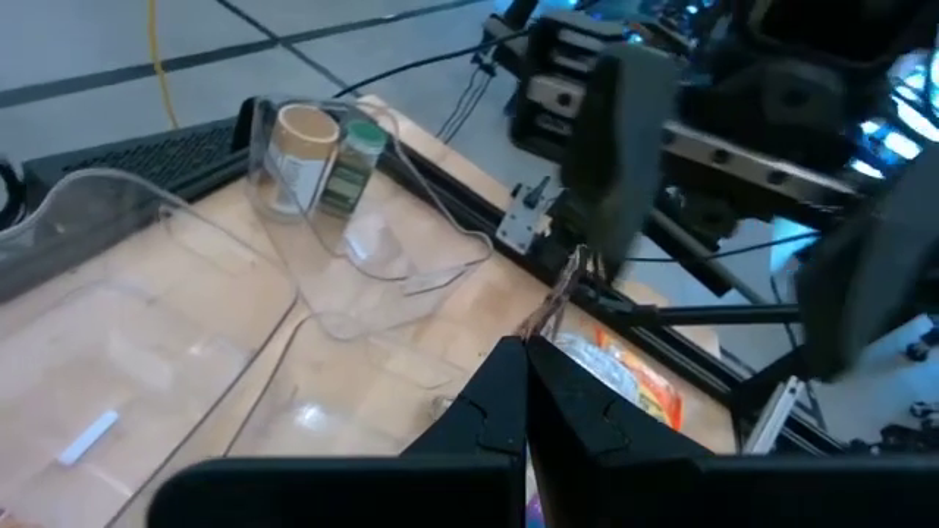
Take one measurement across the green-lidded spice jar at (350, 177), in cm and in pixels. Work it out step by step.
True size ≈ 11.2 cm
Edge pixels: (337, 214), (370, 122)
Apparent size = √((370 − 337)² + (214 − 122)²) = 98 px
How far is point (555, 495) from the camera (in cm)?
7.8
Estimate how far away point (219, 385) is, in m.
0.373
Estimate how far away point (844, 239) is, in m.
0.131
